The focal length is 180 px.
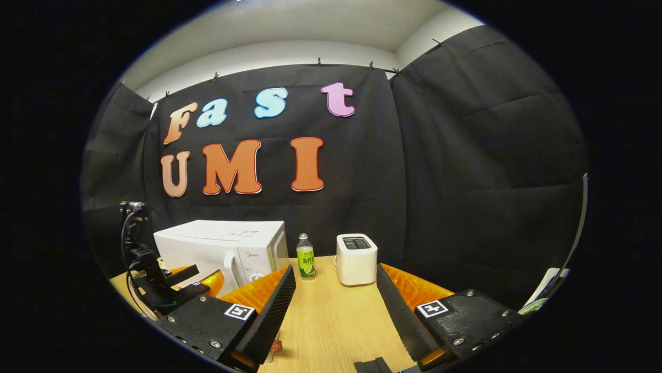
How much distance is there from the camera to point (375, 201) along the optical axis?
90.4 cm

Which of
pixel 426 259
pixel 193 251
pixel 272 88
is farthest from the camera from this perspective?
pixel 272 88

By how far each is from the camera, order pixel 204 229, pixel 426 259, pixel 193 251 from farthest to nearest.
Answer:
1. pixel 426 259
2. pixel 204 229
3. pixel 193 251

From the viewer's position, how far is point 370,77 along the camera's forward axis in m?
0.98

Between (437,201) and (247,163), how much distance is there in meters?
1.01

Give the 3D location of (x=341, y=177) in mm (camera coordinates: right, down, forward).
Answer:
(56, -56, 893)

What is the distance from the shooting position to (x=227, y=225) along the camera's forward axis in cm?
53.6

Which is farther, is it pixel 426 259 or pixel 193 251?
pixel 426 259

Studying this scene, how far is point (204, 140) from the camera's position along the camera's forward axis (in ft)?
2.61

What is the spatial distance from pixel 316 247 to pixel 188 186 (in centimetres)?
87.5

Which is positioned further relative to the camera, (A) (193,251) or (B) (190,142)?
(B) (190,142)

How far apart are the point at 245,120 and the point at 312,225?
77.1 centimetres

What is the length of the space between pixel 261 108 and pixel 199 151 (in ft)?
1.54

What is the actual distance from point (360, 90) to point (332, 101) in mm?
226

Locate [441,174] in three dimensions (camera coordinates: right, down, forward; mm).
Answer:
(552, -73, 738)

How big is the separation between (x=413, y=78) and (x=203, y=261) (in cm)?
151.5

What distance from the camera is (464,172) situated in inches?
24.03

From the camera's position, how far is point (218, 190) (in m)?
0.80

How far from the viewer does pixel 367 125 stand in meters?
0.93

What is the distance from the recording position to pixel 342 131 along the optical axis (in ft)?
2.97

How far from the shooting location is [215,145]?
2.633ft

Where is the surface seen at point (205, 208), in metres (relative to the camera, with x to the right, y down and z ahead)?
(-0.720, 0.137, 0.792)
